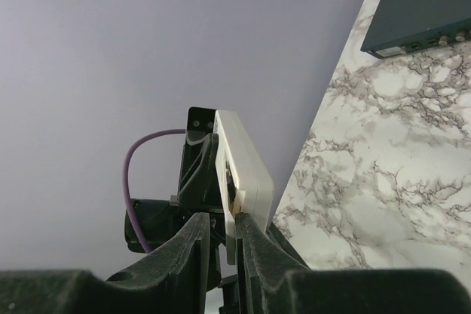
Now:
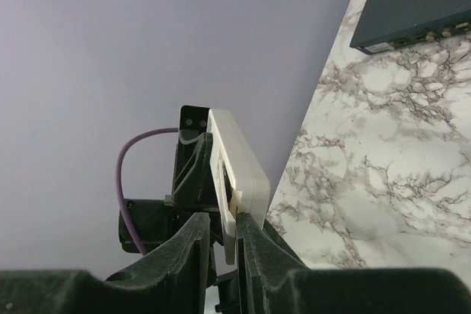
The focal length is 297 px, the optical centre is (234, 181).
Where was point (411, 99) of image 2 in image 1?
[422, 104]
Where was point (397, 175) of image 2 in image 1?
[406, 181]
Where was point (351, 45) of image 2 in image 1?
[362, 49]
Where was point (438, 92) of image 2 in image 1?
[451, 97]
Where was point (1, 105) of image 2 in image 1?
[15, 103]
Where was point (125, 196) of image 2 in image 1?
[131, 196]
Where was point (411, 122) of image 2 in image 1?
[422, 128]
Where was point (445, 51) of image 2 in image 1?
[458, 56]
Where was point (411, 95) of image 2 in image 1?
[423, 100]
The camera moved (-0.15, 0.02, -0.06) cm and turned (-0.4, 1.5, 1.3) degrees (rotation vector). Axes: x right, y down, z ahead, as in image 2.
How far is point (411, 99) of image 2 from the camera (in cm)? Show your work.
Match in image 1: (422, 104)
Lens distortion: small
With the camera's turn undone = (422, 104) rotated by (0.4, -1.5, -1.3) degrees = (410, 99)
Disparity in x = 410 - 411 = -1 px, too small to triangulate
Estimated depth ≈ 42.1 cm
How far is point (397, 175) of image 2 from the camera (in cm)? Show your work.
Match in image 1: (406, 181)
Lens distortion: small
With the camera's turn undone = (406, 181) rotated by (0.4, -1.5, -1.3) degrees = (396, 175)
Disparity in x = 396 - 397 = -1 px, too small to triangulate
Estimated depth ≈ 40.8 cm
